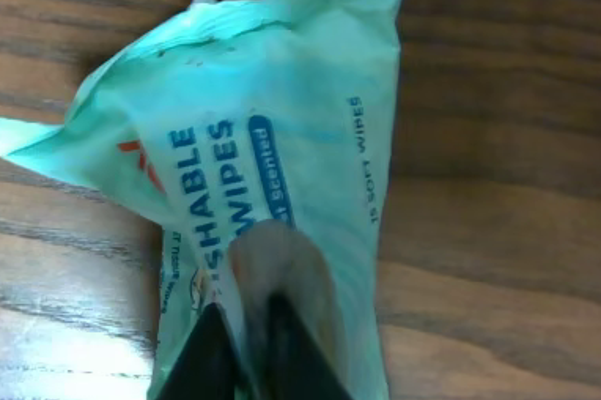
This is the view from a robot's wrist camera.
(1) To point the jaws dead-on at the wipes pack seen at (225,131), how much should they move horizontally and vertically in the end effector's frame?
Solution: The gripper should go 2 mm to the left and 37 mm up.
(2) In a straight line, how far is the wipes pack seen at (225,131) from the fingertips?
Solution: My estimate: 40 mm.
